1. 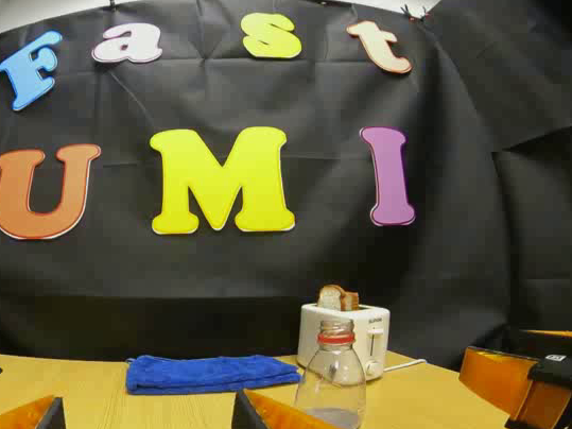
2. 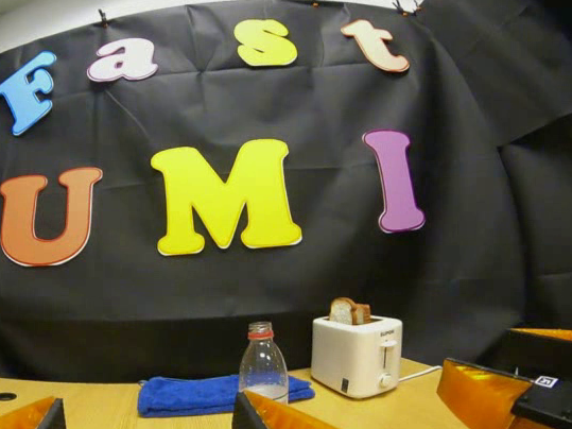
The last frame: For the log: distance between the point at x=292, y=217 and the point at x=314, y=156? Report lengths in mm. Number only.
195

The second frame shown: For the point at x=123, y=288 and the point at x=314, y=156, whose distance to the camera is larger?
point at x=314, y=156

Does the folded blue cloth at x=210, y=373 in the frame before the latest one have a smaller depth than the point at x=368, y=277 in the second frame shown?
Yes

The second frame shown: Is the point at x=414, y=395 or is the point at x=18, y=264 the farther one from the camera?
point at x=18, y=264

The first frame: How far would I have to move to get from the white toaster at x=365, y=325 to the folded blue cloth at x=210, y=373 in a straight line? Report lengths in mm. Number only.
302

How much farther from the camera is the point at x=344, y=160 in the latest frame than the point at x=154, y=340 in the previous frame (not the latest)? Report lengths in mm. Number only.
208

